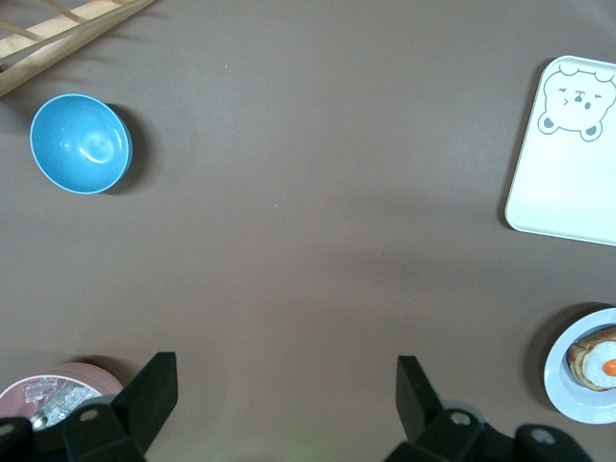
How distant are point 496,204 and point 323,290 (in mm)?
313

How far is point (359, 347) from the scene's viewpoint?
25.45 inches

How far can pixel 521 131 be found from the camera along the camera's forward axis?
57.9cm

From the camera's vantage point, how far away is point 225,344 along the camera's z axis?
638 mm

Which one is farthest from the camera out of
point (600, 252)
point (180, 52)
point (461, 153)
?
point (600, 252)

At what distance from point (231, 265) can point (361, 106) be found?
0.322m

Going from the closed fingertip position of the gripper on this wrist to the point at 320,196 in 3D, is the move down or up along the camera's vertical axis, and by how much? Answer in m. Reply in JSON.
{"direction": "up", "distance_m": 0.123}

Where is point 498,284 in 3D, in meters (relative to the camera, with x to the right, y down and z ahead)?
(0.318, 0.083, 0.631)

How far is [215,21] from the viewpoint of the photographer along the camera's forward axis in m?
0.533

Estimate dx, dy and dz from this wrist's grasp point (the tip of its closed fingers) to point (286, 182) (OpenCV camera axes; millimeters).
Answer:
(-28, -145, 420)

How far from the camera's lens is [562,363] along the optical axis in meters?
0.644

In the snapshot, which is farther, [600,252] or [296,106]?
[600,252]

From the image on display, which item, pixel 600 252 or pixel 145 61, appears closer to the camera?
pixel 145 61

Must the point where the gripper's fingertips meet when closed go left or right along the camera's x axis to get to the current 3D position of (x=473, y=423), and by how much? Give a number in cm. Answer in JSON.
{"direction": "right", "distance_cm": 5.5}

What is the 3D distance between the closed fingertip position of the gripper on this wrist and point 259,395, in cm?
54.9

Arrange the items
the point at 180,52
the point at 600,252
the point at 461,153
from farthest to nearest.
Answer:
the point at 600,252
the point at 461,153
the point at 180,52

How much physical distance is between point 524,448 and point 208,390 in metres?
0.647

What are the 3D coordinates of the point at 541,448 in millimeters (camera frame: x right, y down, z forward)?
(57, 52, 91)

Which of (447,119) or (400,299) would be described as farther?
(400,299)

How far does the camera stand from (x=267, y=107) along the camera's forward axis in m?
0.560

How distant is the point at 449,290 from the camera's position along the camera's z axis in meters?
0.630

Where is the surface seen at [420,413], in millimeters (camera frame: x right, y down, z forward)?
(34, 56, 116)

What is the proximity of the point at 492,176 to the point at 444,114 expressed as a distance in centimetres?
12.7

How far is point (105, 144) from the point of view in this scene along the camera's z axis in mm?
551

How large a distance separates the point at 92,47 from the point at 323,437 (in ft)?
2.433

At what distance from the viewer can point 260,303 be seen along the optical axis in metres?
0.625

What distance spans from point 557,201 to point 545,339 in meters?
0.245
